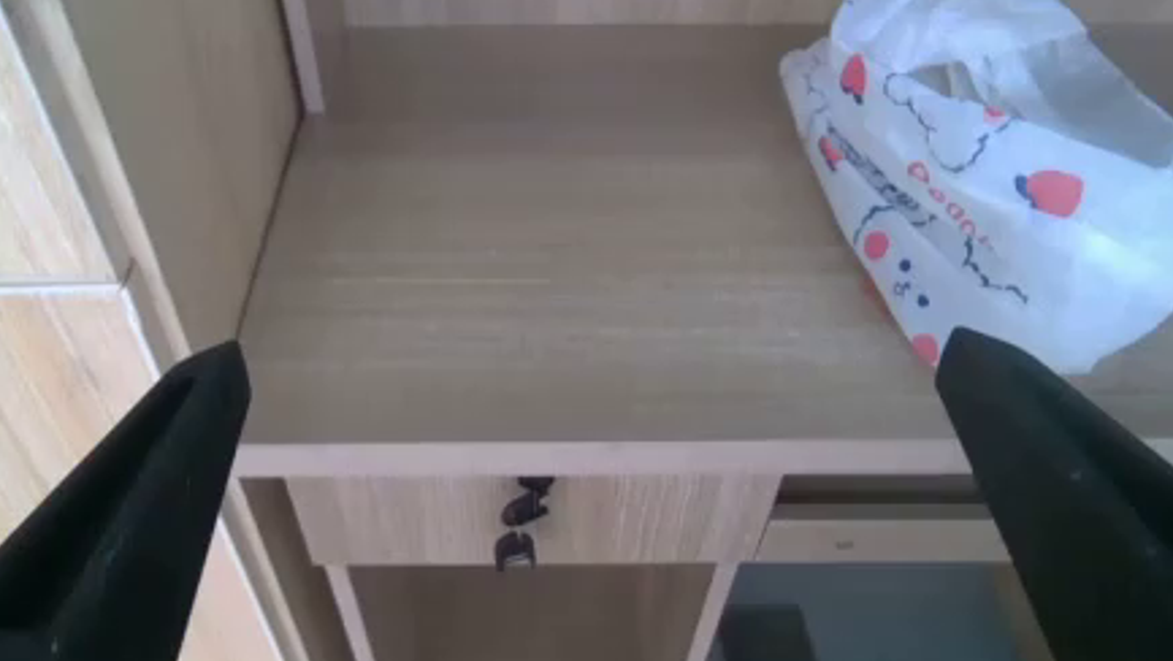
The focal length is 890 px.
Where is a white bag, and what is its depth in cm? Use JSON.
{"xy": [1033, 234], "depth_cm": 41.5}
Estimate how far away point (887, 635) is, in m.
1.072
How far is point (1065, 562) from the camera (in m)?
0.098
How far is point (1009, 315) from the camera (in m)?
0.434
